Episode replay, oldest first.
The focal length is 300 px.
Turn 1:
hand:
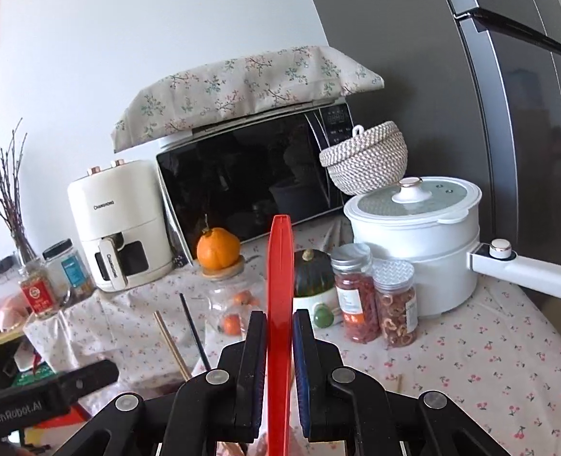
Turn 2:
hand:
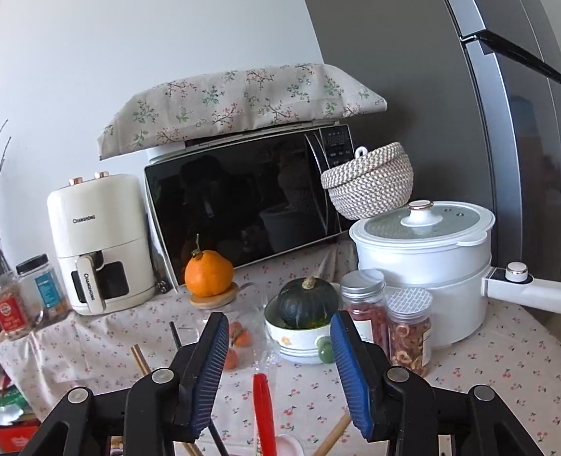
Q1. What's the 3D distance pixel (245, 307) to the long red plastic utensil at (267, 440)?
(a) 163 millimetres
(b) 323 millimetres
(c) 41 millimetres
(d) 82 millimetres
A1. (b) 323 millimetres

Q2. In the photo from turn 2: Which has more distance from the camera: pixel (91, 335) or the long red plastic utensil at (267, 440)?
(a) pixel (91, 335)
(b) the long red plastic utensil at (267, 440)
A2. (a) pixel (91, 335)

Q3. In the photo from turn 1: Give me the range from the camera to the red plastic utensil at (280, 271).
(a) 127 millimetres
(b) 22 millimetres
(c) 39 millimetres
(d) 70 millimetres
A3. (a) 127 millimetres

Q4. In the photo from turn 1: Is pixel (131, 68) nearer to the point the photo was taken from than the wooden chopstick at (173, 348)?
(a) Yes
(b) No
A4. (b) No

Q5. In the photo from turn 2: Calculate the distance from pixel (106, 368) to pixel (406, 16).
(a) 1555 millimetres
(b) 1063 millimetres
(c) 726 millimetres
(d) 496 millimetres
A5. (b) 1063 millimetres

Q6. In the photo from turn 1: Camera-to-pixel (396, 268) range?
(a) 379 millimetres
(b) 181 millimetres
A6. (a) 379 millimetres

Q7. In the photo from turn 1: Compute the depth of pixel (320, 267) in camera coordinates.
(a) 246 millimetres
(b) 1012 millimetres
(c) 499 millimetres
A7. (c) 499 millimetres

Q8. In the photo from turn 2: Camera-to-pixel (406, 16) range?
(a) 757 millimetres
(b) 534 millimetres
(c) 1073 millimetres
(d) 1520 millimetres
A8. (b) 534 millimetres

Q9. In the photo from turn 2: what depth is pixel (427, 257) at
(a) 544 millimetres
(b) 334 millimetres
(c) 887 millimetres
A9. (b) 334 millimetres

